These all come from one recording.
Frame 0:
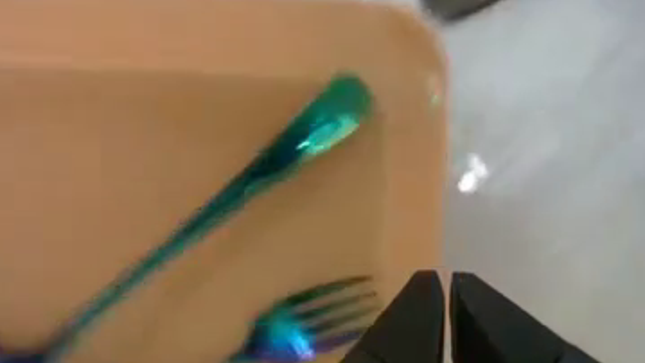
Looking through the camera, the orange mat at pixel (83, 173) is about 21.4 cm away.
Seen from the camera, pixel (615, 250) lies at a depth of 20.6 cm.
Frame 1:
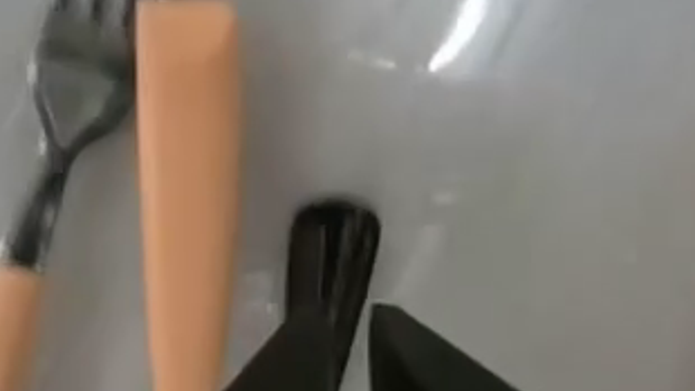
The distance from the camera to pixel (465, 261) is 16.0 cm.
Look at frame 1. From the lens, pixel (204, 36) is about 12.2 cm away.
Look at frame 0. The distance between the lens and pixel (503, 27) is 20.6 cm.
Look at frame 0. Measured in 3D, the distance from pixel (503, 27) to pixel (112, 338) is 17.9 cm.
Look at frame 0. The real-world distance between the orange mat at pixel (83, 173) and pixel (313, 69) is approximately 8.8 cm.
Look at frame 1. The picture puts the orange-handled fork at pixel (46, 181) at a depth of 13.8 cm.
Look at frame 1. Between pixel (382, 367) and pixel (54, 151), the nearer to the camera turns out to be pixel (382, 367).
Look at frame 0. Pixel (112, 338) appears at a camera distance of 21.6 cm.
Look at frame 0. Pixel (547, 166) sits 20.7 cm from the camera.
